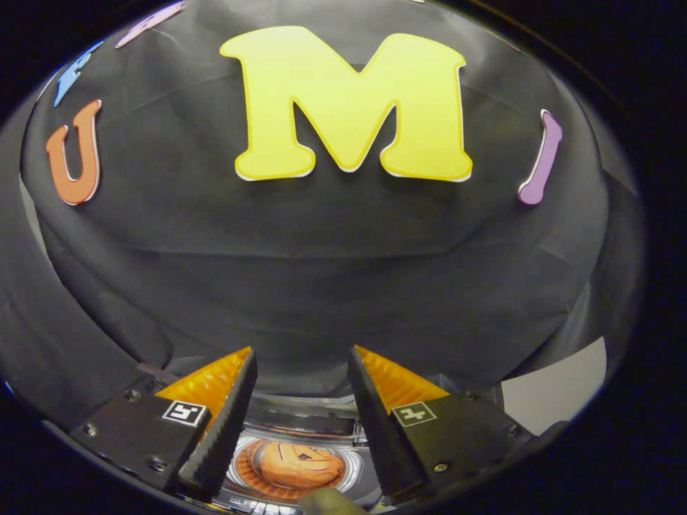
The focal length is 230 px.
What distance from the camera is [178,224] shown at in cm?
36.3

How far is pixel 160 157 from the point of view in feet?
0.872

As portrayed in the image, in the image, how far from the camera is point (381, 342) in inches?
26.49

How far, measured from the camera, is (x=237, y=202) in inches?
13.71

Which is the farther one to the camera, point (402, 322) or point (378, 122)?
point (402, 322)

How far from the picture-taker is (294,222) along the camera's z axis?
1.253ft

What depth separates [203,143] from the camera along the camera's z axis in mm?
268

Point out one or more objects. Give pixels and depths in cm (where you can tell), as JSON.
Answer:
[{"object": "black cloth wall", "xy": [301, 287], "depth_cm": 49.1}, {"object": "washing machine", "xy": [301, 422]}, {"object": "pale grey panel", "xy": [559, 390]}]

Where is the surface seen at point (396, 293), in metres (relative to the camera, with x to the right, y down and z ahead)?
(0.125, 0.095, 0.526)

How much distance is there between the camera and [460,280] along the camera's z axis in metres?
0.517

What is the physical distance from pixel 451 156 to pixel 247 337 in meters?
0.744

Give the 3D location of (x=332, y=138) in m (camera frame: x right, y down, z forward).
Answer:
(-0.009, -0.193, 0.285)

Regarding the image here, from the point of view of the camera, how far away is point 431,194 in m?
0.364

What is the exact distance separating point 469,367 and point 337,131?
109.6 centimetres

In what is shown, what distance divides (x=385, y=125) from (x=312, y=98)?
0.366 ft

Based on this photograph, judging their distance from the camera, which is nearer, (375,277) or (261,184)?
(261,184)

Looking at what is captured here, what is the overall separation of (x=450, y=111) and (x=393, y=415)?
1.338ft

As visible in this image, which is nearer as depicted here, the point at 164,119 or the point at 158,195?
the point at 164,119
